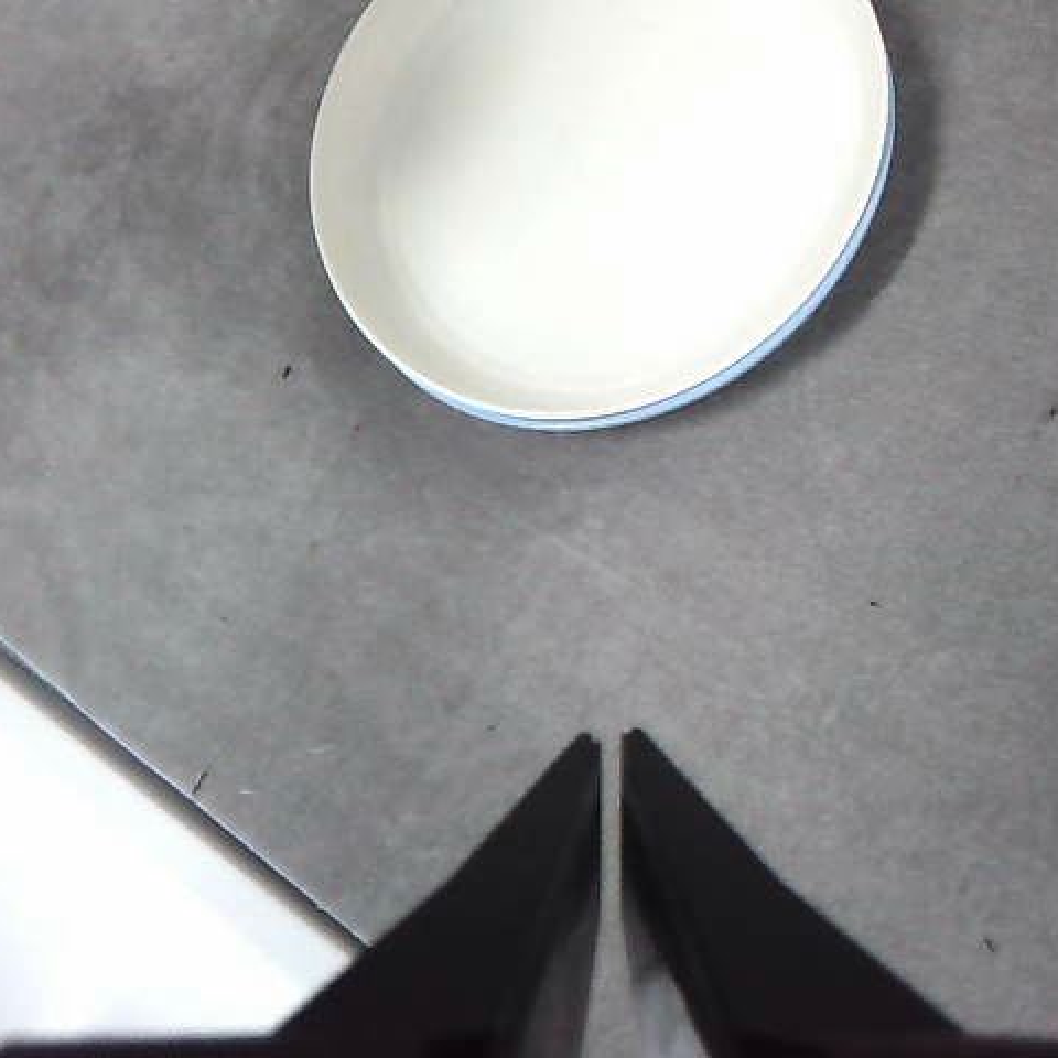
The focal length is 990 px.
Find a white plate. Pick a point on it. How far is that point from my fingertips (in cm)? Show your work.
Where the fingertips would meet: pixel (614, 764), depth ≈ 12.3 cm
White plate: pixel (585, 203), depth ≈ 36.3 cm
Ahead = object depth − fingertip depth = 36.3 − 12.3 = 24.0 cm
Right of the fingertips ≈ -0.9 cm
Down from the fingertips ≈ -14.7 cm
Distance = √(ahead² + right² + down²) = √(24.0² + (-0.9)² + (-14.7)²) = 28.2 cm
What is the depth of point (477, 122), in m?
0.383
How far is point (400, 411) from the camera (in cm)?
37.3
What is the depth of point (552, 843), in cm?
9.2
